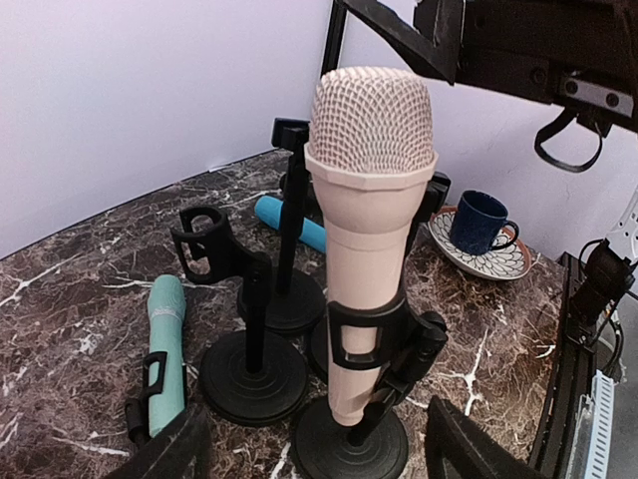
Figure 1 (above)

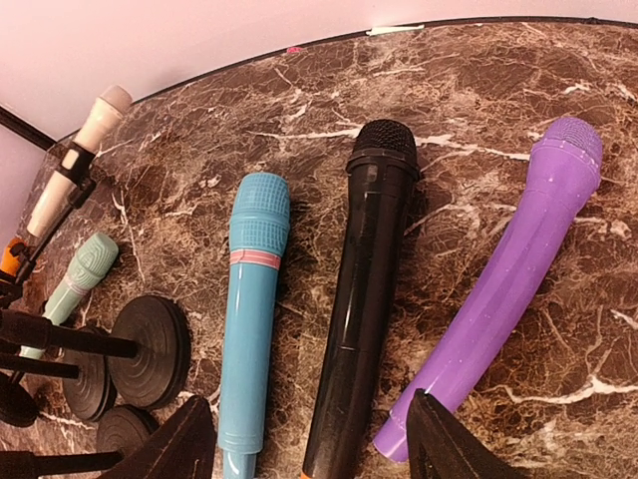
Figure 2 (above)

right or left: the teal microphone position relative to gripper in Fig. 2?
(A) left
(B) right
(A)
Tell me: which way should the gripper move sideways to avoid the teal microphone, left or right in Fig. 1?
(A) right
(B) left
(A)
